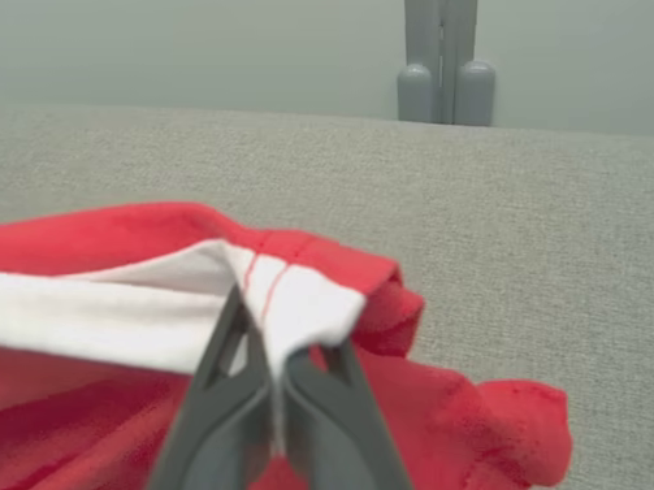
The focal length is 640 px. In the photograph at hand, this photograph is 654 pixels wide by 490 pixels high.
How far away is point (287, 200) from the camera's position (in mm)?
399

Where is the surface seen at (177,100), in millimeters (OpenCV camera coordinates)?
(-199, -194, 847)

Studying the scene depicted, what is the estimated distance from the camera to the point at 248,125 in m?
0.478

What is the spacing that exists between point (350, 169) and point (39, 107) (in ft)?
0.993

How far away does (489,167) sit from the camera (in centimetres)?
41.5

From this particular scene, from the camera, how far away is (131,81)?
845 mm

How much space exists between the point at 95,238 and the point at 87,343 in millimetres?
20

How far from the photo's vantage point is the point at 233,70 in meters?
0.797

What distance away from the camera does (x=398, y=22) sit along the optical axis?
2.314 feet

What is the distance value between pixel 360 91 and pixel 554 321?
512 millimetres

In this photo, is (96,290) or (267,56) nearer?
(96,290)

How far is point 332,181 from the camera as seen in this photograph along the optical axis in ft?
1.353

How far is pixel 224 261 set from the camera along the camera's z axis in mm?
105

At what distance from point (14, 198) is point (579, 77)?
57.6cm

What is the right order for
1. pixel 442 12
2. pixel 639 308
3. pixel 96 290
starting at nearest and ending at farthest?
pixel 96 290, pixel 639 308, pixel 442 12

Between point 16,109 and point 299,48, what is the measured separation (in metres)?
0.339

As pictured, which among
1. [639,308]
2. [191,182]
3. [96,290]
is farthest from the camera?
[191,182]

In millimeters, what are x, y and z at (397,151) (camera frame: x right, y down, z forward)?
(47, -63, 440)

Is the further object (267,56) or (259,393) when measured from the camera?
(267,56)

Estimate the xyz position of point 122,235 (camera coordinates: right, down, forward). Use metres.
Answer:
(-0.038, -0.002, 0.118)

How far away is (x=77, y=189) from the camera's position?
1.412 ft

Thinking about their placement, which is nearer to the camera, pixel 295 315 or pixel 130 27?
pixel 295 315

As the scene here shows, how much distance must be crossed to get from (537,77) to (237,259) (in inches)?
27.11
